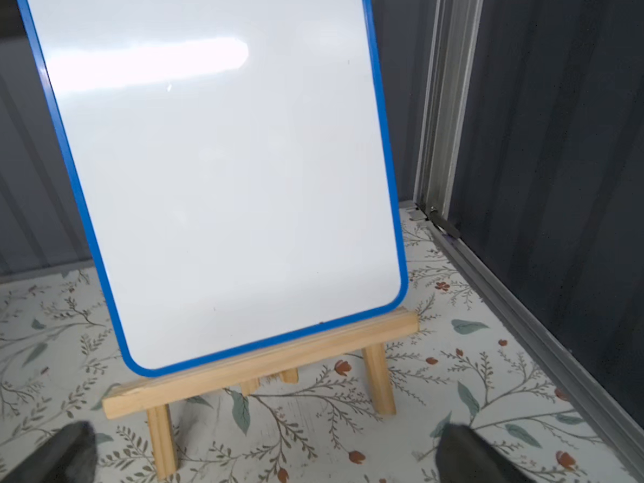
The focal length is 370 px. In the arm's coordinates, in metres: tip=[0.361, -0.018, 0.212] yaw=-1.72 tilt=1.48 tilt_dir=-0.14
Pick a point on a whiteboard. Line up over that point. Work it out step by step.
Whiteboard: at (214, 142)
Where the gripper would land: below the picture
Offset right in the picture ~ -0.034 m
Offset up in the picture ~ 0.175 m
Picture right, in the arm's axes = (cos(yaw), sin(yaw)) = (cos(-1.72), sin(-1.72)) = (-0.149, -0.989)
Picture up, in the arm's axes = (-sin(yaw), cos(yaw)) = (0.989, -0.149)
Move = offset right * picture right + offset up * picture up = -0.034 * (-0.149, -0.989) + 0.175 * (0.989, -0.149) = (0.178, 0.008) m
New position = tip + move = (0.361, -0.018) + (0.178, 0.008) = (0.539, -0.010) m
Distance to move = sqrt(0.178**2 + 0.008**2) = 0.178 m
Lined up already (within 0.02 m)? 0.178 >= 0.02, so no
